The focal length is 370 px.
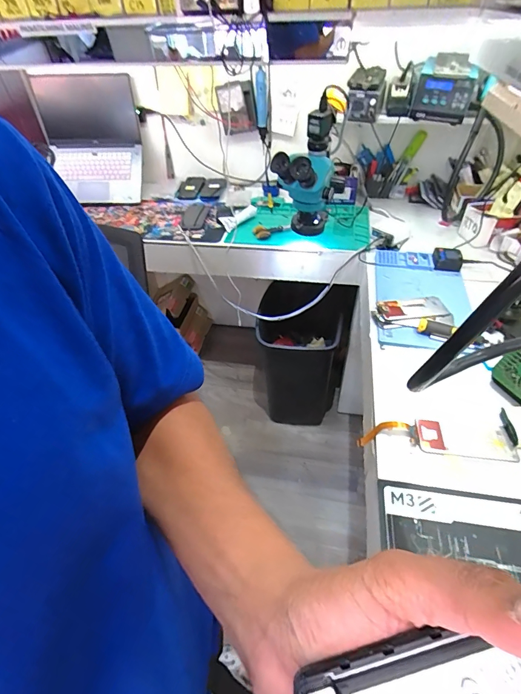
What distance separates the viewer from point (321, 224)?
1.009 meters

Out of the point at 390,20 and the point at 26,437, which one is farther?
the point at 390,20

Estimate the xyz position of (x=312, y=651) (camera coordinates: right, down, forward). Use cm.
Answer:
(2.1, 12.6, 15.3)

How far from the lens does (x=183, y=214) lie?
126.9 cm

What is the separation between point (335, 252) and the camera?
42.48 inches

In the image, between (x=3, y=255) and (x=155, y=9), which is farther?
(x=155, y=9)

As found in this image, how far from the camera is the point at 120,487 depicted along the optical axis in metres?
0.210

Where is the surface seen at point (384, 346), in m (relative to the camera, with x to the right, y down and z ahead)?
(0.269, -0.001, 0.803)

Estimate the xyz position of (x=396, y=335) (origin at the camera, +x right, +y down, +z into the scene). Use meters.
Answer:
(0.299, -0.025, 0.817)

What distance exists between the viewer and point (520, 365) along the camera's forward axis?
0.659m

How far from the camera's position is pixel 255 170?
1301 mm

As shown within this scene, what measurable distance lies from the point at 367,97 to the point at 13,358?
3.454 feet

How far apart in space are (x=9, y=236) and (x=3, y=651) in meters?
0.176

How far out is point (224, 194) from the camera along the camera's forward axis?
1.316 m

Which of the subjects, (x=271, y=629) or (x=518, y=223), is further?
(x=518, y=223)

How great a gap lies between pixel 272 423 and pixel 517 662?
1496 millimetres

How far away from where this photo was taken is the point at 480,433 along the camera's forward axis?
0.657 metres

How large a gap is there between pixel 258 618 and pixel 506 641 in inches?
4.34

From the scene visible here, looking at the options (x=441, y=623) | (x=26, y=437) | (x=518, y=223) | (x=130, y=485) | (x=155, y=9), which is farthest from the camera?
(x=518, y=223)

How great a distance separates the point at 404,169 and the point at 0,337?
4.442 ft

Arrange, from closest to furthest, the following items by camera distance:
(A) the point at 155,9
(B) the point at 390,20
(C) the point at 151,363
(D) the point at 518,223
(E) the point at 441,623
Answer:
(E) the point at 441,623 < (C) the point at 151,363 < (B) the point at 390,20 < (A) the point at 155,9 < (D) the point at 518,223

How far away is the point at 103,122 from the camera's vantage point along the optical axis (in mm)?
1268

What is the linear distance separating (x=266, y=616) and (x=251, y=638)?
0.015 m
